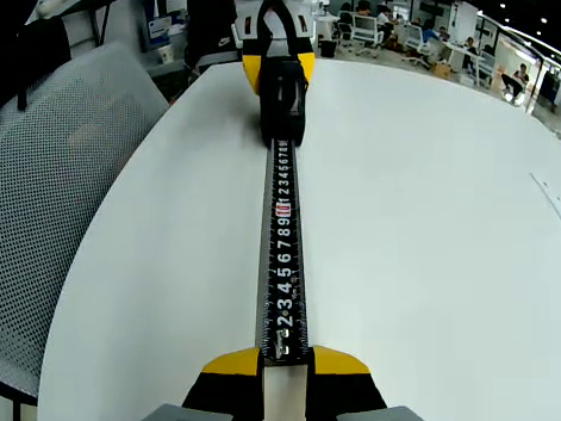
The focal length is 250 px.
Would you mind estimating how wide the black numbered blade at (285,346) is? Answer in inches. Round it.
1
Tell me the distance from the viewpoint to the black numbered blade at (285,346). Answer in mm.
117
